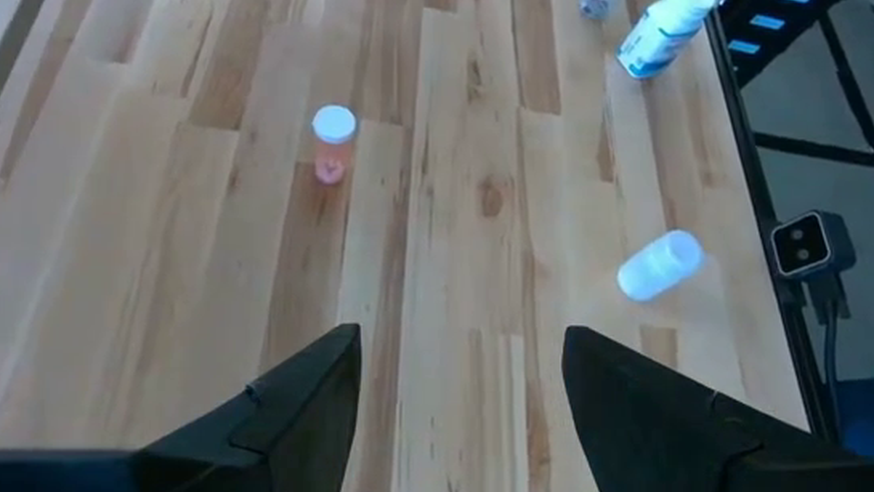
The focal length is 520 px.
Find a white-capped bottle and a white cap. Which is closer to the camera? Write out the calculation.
White-capped bottle: pixel (669, 24), depth ≈ 44.9 cm
White cap: pixel (334, 125), depth ≈ 33.5 cm
Depths: 33.5 < 44.9
Answer: white cap
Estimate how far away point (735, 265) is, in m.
0.435
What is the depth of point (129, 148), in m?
0.362
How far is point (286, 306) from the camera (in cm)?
34.1
